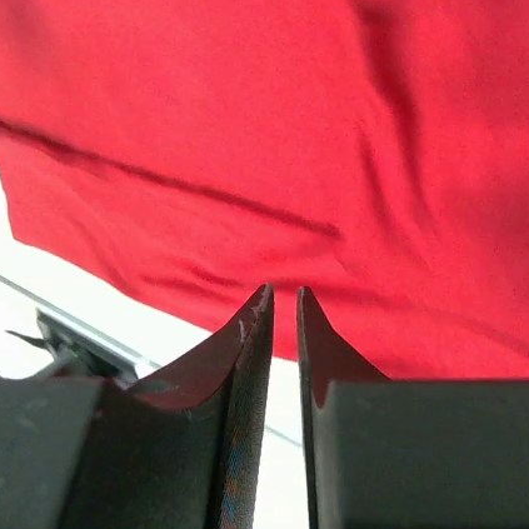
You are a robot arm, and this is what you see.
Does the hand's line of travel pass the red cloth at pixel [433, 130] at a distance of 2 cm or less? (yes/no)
no
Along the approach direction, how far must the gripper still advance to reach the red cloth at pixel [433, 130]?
7.1 cm forward.
